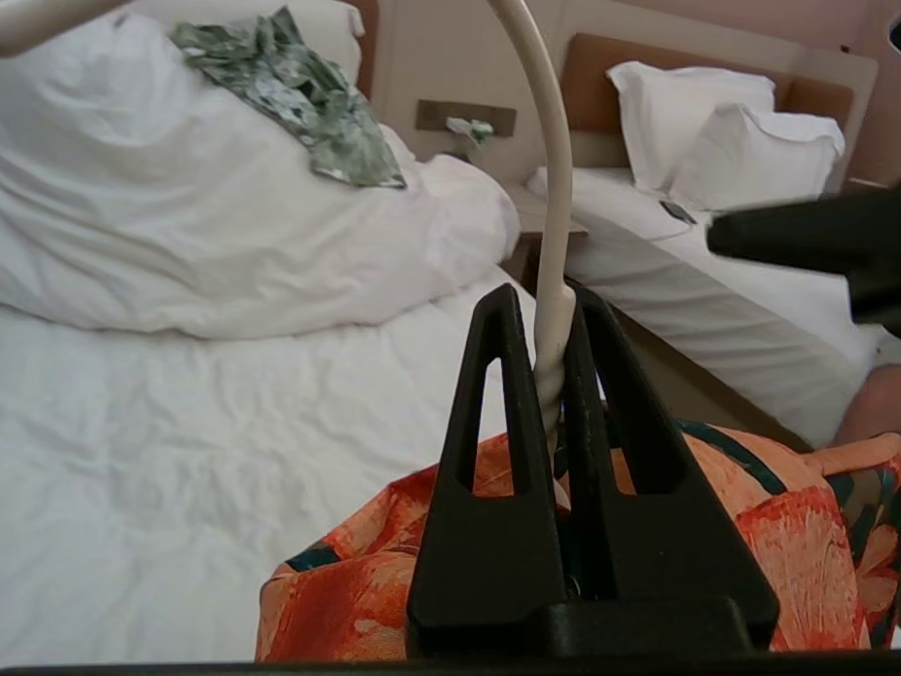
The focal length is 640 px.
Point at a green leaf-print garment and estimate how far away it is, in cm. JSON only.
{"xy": [298, 92], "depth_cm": 92.0}
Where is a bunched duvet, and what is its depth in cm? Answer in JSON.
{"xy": [153, 219], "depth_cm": 83.3}
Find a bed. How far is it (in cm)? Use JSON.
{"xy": [55, 442], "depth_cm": 66.5}
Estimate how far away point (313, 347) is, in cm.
90.5
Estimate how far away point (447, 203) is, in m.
1.161
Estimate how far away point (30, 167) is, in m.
0.821
